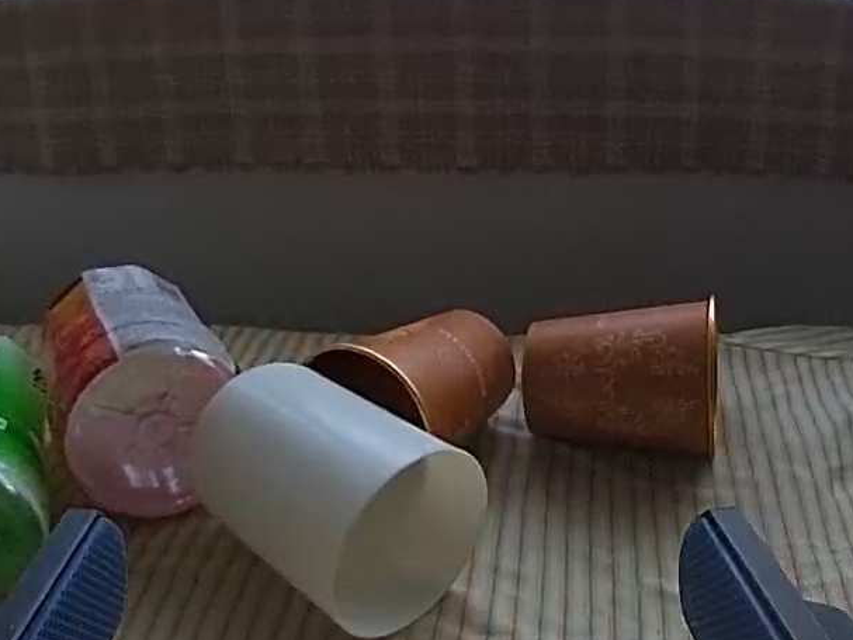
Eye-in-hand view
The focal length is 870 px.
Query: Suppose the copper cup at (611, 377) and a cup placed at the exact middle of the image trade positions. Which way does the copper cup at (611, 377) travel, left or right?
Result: left
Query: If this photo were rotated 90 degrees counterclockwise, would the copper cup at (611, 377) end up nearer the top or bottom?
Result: top
